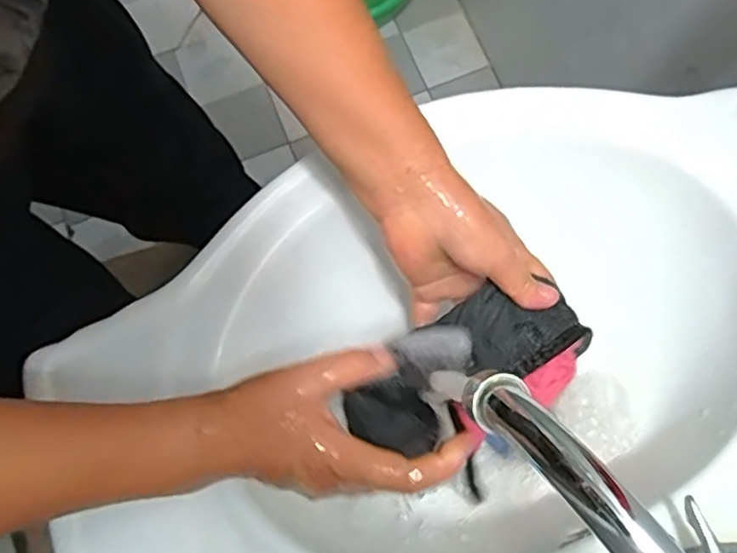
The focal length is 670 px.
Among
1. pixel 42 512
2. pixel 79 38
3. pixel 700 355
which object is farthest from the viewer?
pixel 79 38

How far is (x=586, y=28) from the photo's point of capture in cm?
116.1

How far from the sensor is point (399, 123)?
383mm

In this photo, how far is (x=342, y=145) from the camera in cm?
39.3

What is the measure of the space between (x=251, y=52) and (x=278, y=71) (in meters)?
0.02

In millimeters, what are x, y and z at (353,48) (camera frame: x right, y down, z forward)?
(-7, -121, 364)

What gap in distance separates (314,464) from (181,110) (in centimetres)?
58.1

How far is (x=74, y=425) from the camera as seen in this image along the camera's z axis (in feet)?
1.16

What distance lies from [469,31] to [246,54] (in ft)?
3.77

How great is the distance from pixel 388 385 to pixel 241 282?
15.9cm

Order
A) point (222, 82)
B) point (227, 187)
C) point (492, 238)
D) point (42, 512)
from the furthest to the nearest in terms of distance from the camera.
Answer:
1. point (222, 82)
2. point (227, 187)
3. point (492, 238)
4. point (42, 512)

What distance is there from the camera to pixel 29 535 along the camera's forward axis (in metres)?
1.21

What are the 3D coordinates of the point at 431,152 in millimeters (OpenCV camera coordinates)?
(38, -73, 397)

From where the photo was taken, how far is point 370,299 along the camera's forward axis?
0.55 meters

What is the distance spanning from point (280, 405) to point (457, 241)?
13.8cm

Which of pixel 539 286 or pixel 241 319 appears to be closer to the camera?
pixel 539 286

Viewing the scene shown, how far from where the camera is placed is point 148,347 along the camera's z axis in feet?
1.59

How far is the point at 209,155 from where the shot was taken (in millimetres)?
930

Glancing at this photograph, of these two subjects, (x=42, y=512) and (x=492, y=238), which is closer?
(x=42, y=512)

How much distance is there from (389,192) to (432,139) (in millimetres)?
41

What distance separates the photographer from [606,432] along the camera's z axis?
520mm

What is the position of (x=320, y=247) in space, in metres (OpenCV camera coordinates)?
(-0.033, -0.022, 0.514)

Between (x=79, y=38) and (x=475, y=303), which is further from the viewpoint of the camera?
(x=79, y=38)
